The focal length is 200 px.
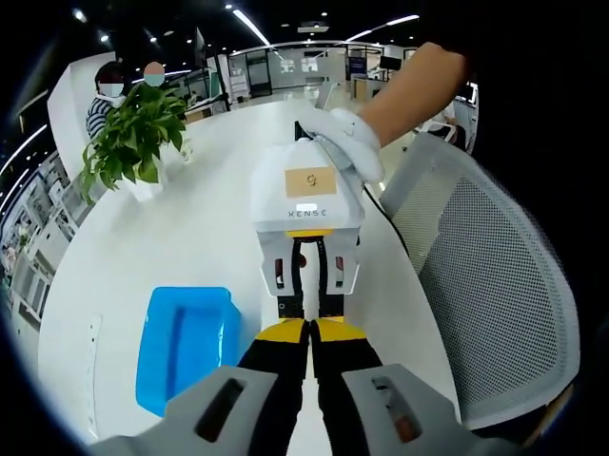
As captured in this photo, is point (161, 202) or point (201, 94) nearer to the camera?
point (161, 202)

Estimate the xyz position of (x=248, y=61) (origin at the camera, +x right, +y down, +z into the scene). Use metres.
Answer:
(-1.757, -4.925, 4.169)

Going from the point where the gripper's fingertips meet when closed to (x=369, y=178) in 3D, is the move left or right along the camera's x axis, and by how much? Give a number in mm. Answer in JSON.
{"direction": "right", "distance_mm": 31}

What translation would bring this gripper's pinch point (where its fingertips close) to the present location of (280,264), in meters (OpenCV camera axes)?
(-0.028, -0.028, 0.054)

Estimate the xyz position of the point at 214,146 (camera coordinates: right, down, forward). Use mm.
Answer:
(-386, -336, 711)

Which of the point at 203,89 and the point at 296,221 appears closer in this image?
the point at 296,221

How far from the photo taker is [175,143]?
0.447m

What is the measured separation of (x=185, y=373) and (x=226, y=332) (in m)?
0.102

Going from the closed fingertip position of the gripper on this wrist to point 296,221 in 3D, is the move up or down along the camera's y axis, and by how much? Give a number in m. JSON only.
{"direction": "up", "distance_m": 0.062}

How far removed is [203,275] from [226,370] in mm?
267

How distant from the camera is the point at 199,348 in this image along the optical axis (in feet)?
0.639

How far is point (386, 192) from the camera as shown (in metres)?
0.368

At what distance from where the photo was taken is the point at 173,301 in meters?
0.219

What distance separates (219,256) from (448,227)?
0.364m

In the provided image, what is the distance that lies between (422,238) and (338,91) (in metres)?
5.934

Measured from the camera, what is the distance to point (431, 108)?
0.180 meters

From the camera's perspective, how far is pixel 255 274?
27.9cm

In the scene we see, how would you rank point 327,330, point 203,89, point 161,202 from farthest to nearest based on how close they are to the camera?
point 203,89, point 161,202, point 327,330

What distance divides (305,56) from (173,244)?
6.374 metres

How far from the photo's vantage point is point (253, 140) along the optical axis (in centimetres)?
69.5

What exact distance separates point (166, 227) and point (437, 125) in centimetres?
222.2

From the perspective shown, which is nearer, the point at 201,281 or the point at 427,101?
the point at 427,101

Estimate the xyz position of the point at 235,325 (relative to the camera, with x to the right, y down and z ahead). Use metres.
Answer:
(-0.087, 0.115, 0.208)

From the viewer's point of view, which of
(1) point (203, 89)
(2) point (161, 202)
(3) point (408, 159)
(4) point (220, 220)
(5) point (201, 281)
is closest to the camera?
(5) point (201, 281)

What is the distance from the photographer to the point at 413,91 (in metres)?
0.167

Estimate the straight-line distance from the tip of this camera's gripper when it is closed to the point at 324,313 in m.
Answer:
0.056

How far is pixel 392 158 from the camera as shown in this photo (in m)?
2.297
